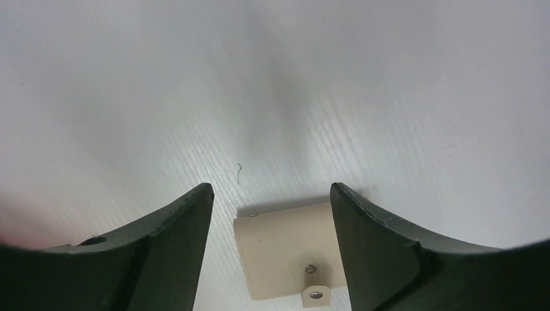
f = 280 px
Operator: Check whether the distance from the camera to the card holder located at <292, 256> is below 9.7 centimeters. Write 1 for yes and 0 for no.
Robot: 0
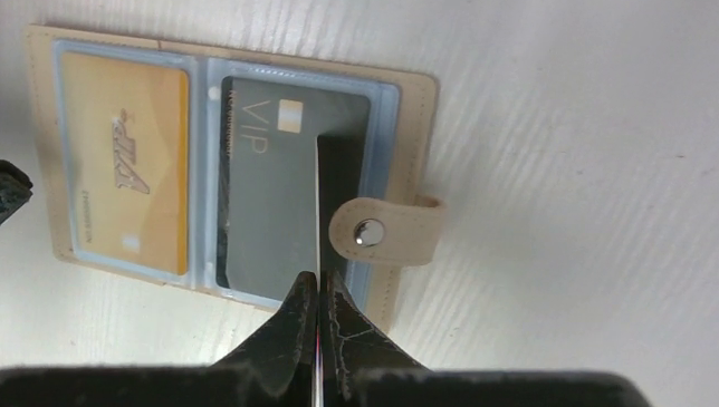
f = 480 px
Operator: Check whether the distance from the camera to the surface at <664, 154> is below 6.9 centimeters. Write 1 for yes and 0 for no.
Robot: 0
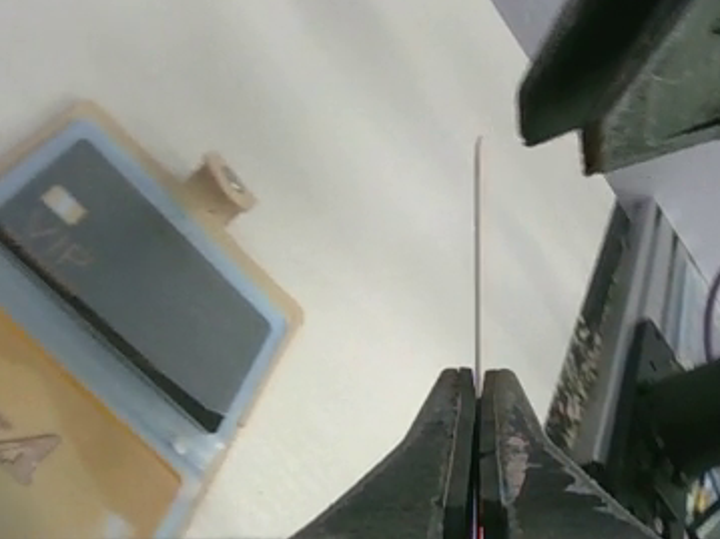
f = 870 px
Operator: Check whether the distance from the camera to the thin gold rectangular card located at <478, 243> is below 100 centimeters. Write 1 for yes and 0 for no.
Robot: 1
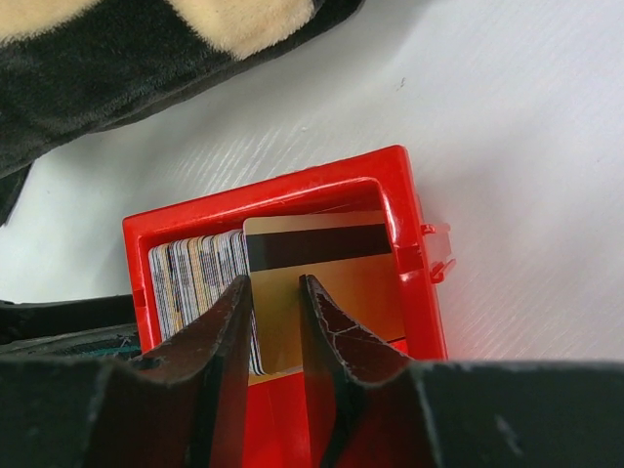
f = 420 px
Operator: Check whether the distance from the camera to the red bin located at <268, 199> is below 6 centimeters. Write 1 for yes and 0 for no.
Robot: 0
